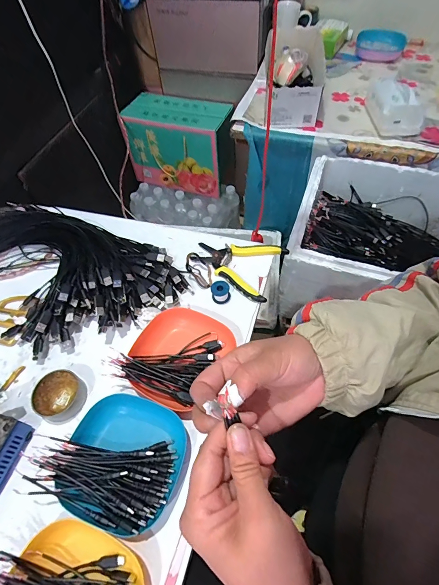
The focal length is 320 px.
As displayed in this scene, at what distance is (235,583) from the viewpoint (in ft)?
0.646

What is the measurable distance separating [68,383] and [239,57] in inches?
35.20

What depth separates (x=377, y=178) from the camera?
29.45 inches

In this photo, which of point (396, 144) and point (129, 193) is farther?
point (129, 193)

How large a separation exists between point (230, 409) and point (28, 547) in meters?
0.300

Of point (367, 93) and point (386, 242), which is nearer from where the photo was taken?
point (386, 242)

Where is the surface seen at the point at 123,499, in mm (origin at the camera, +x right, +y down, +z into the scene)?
(-106, 229, 356)

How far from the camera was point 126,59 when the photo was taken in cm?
91.6

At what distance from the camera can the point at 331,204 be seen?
0.665 m

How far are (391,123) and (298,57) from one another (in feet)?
0.921

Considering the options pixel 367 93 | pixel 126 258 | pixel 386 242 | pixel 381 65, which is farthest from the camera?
pixel 381 65

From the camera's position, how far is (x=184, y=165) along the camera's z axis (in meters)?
1.030

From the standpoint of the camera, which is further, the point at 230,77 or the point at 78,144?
the point at 230,77

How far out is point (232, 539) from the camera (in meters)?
0.198

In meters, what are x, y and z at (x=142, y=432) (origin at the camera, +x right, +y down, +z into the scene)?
(-0.099, 0.181, 0.416)

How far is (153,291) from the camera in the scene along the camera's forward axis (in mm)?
513

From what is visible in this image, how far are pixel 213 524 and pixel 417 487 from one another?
14.7 centimetres

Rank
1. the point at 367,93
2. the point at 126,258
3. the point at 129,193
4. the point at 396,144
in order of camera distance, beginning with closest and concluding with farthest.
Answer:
the point at 126,258, the point at 396,144, the point at 367,93, the point at 129,193

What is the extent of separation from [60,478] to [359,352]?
13.83 inches

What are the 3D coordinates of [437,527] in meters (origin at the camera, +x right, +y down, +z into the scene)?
(0.138, 0.149, 0.204)

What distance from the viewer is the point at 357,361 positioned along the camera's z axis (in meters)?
0.268

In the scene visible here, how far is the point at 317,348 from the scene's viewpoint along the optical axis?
273 mm
